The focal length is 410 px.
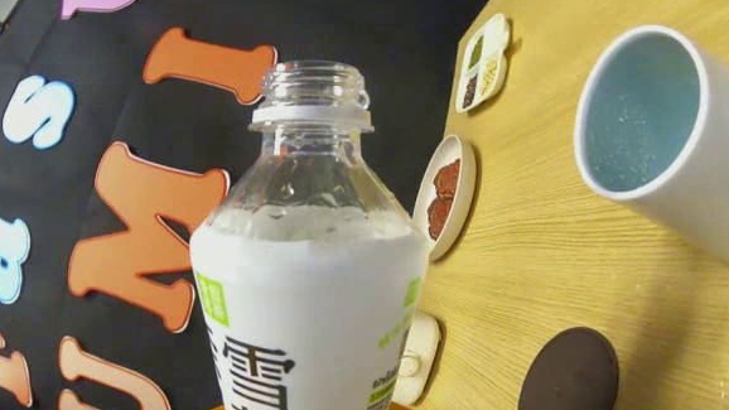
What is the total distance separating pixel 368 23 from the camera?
0.834m

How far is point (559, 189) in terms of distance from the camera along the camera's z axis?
1.205 ft

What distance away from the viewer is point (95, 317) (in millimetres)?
690

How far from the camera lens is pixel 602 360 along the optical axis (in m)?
0.219

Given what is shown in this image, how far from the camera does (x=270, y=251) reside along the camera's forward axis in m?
0.078

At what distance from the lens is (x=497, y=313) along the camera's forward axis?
38.8cm

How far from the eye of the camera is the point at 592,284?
27.1 centimetres

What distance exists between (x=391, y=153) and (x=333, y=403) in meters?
0.721

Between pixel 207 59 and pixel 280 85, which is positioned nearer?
pixel 280 85

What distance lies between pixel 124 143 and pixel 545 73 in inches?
30.36

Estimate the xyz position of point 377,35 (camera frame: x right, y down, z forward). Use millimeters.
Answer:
(40, -420, 831)

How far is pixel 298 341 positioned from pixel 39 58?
3.870 feet

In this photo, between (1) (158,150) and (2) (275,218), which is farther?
(1) (158,150)

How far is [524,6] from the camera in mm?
558

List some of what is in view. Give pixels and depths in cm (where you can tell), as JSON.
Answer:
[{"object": "dark round coaster", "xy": [568, 390], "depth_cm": 23.8}, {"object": "white cup", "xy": [698, 140]}, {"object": "uncapped clear bottle", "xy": [304, 317]}, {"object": "wooden table", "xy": [698, 355]}]

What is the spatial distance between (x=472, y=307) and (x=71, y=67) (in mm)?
1029

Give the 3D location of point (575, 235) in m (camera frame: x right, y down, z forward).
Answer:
(0.178, 0.025, 0.314)

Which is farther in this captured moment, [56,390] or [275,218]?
[56,390]
